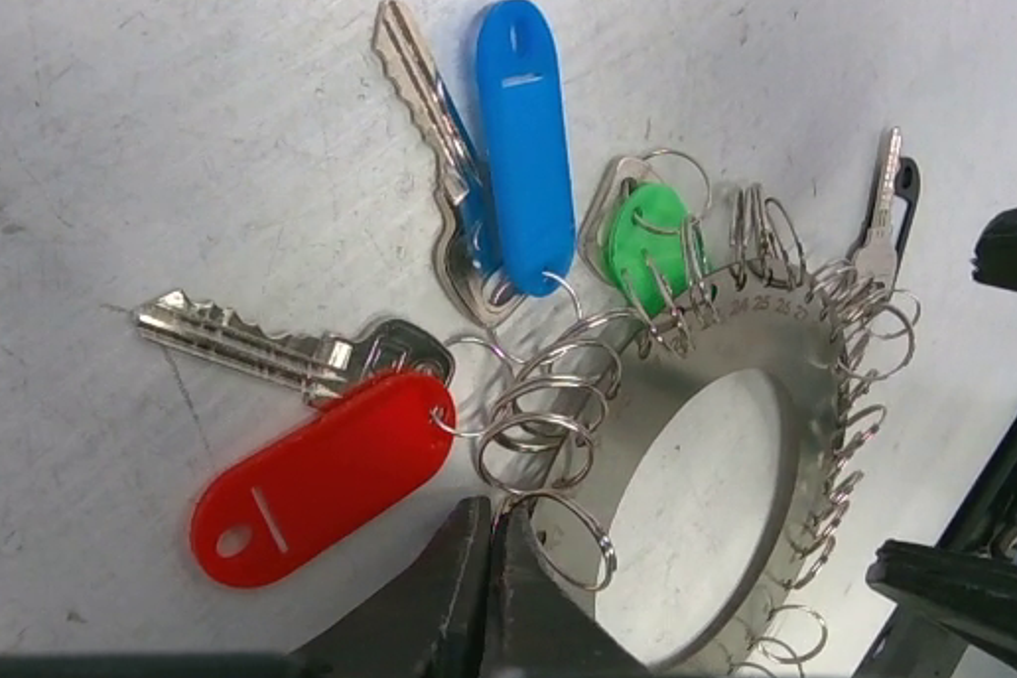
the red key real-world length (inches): 2
